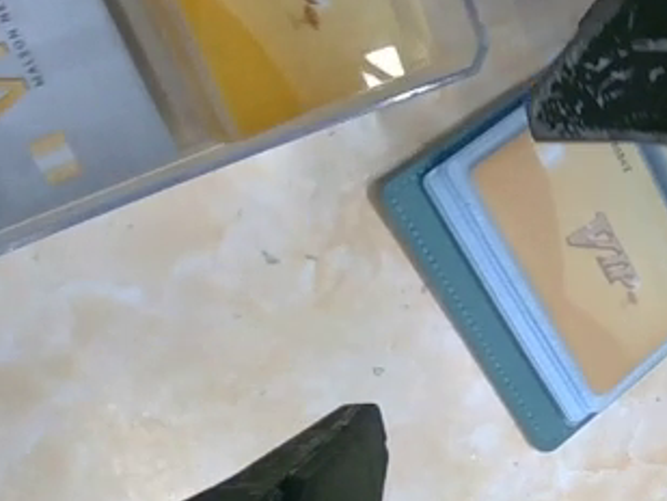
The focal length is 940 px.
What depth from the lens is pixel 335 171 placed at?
275 millimetres

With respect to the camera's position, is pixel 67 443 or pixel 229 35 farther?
pixel 67 443

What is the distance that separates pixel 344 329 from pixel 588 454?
97mm

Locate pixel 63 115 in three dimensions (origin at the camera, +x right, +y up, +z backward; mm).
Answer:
(-62, 32, -249)

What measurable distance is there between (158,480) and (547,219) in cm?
13.2

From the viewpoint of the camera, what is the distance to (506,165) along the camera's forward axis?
0.276 meters

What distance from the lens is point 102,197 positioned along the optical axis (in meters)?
0.257

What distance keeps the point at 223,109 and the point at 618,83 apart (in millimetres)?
91

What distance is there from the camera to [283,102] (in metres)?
0.230

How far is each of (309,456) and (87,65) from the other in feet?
0.513

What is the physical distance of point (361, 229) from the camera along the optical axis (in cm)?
27.9

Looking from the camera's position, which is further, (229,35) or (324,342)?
(324,342)

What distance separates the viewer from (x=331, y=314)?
0.914 ft

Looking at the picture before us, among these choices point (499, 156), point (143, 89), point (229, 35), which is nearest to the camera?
point (229, 35)

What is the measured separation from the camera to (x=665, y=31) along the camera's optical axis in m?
0.199

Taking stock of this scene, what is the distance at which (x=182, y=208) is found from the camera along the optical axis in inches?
10.48

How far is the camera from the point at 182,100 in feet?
0.759

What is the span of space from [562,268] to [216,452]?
114mm

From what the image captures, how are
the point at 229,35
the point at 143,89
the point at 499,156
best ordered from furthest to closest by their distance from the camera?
the point at 499,156, the point at 143,89, the point at 229,35

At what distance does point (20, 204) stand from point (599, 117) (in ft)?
0.459

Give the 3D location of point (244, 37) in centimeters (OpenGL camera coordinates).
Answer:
(-1.8, 4.8, -22.7)

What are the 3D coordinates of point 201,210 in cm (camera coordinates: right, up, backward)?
(-3.3, 1.0, -26.7)
